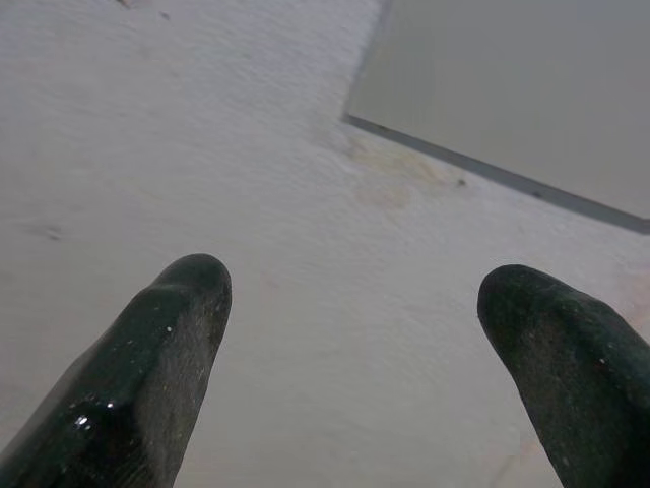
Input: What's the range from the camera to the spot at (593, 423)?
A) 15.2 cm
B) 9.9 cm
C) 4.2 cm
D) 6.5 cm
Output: D
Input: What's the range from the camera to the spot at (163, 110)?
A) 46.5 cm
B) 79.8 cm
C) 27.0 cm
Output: C
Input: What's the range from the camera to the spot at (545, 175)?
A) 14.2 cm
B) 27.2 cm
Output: B
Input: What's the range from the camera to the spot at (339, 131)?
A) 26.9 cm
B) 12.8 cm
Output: A
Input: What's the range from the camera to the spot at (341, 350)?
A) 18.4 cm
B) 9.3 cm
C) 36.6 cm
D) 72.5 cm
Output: C
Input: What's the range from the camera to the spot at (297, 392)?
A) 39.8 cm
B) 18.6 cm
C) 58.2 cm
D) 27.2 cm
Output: A
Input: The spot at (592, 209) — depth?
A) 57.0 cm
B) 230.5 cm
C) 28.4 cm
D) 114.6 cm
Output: C
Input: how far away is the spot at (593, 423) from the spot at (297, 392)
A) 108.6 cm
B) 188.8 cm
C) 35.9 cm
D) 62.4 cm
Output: C
